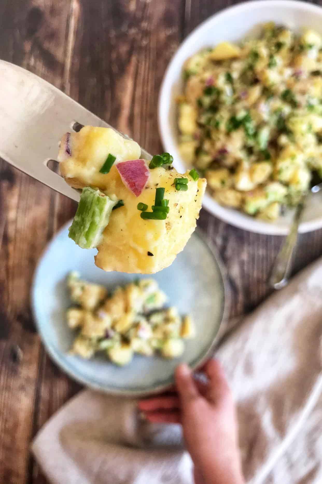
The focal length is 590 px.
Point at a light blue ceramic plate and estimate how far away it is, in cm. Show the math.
Location: (174, 280)
Edges: (34, 315), (224, 310)
Size in pixels = √((224 - 34)² + (315 - 310)²) = 190 px
Actual size ≈ 20.3 cm
Depth = focal length × actual size / size in pixels = 590 × 20.3 / 190 = 63.0 cm
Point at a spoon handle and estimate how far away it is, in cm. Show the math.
Location: (286, 253)
Edges: (275, 288), (303, 200)
Size in pixels = √((303 - 275)² + (288 - 200)²) = 92 px
Actual size ≈ 10.0 cm
Depth = focal length × actual size / size in pixels = 590 × 10.0 / 92 = 64.1 cm
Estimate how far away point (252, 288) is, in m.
0.651
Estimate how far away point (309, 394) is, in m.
0.632
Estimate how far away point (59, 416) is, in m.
0.631
